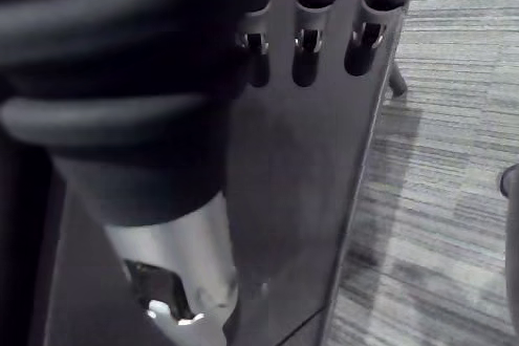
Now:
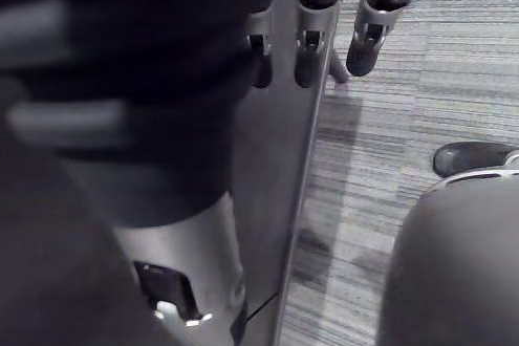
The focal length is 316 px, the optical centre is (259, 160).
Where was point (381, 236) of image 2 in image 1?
[435, 255]
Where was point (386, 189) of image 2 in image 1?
[443, 206]
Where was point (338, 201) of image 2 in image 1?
[389, 216]
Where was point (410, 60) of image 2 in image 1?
[478, 71]
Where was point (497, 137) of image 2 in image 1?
out of view
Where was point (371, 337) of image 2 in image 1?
out of view
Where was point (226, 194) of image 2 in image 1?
on the gripper
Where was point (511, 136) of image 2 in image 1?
out of view
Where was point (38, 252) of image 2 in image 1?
hidden
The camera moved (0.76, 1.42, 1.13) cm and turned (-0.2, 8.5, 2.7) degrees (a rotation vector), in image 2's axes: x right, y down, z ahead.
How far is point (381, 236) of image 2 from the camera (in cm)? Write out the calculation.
Match in image 1: (435, 255)
Lens distortion: small
With the camera's turn undone = (435, 255) rotated by (0.2, -8.5, -2.7) degrees = (382, 241)
Parallax in y = 241 - 236 = 5 px, too small to triangulate
Depth by eye ≈ 61.5 cm
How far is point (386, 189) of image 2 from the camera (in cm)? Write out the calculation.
Match in image 1: (443, 206)
Lens distortion: small
With the camera's turn undone = (443, 206) rotated by (0.2, -8.5, -2.7) degrees = (387, 195)
Parallax in y = 195 - 189 = 6 px, too small to triangulate
Depth by eye ≈ 61.5 cm
